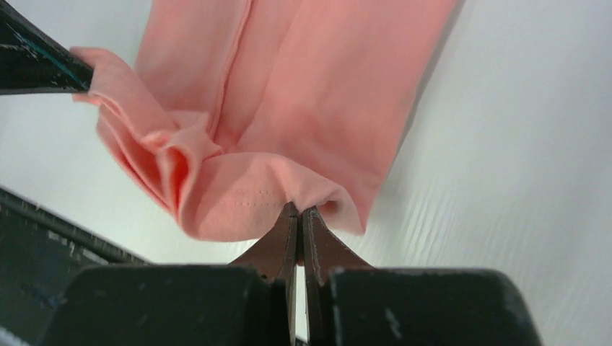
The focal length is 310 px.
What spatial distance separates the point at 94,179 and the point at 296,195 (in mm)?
244

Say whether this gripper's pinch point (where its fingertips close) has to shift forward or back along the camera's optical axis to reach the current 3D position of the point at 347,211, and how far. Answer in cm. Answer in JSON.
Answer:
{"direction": "forward", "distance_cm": 2.5}

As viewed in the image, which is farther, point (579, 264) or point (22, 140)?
point (22, 140)

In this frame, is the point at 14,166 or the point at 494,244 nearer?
the point at 494,244

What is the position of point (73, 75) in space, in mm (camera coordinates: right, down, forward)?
(-136, -58, 181)

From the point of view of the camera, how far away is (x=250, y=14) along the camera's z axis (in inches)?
9.24

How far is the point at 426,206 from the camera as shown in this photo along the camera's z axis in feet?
0.69

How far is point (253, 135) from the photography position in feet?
0.76

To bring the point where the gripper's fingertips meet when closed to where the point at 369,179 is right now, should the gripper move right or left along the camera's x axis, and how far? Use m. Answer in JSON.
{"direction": "right", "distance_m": 0.046}

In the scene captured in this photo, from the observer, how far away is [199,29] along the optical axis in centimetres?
24.9

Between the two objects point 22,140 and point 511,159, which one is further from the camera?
point 22,140

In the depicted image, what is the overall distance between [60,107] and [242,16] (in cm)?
20.8

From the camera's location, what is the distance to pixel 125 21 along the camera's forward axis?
279 millimetres

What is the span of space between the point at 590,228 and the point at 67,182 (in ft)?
1.37

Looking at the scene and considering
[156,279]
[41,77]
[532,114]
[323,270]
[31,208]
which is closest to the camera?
[156,279]

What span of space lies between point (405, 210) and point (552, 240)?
89mm

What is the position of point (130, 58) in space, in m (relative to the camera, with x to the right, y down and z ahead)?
(-0.156, -0.105, 0.278)

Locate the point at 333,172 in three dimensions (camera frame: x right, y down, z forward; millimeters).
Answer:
(20, -1, 214)

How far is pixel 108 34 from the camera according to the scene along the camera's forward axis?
28.4 centimetres

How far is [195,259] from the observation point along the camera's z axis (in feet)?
0.85

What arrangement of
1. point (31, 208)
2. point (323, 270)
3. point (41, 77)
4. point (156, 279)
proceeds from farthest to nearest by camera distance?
point (31, 208) → point (41, 77) → point (323, 270) → point (156, 279)

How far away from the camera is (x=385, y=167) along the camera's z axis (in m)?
0.21

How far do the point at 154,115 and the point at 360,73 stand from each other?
133mm

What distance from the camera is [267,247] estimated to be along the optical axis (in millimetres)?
90

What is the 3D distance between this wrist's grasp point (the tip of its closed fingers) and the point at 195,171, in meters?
0.06

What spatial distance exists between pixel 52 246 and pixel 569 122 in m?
0.44

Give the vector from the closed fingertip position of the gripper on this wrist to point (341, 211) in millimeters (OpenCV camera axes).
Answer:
(22, 3, 21)
